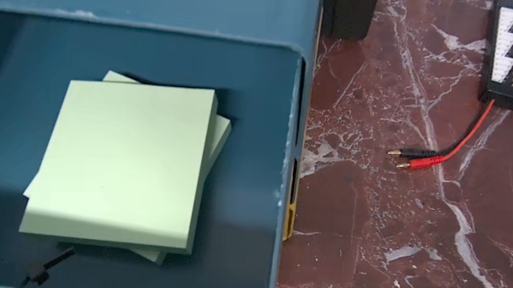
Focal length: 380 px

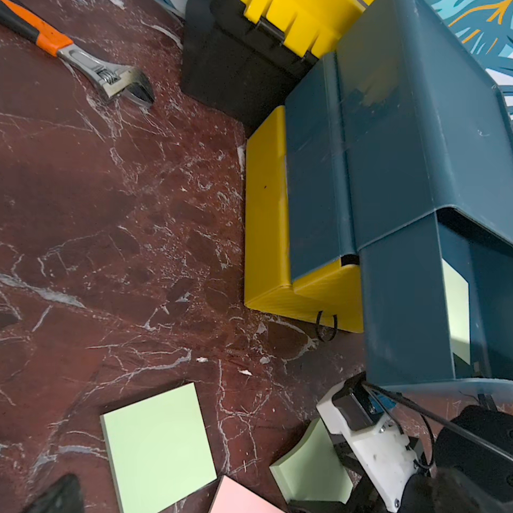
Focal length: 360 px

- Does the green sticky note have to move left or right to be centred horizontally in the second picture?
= right
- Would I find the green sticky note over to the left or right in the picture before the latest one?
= left
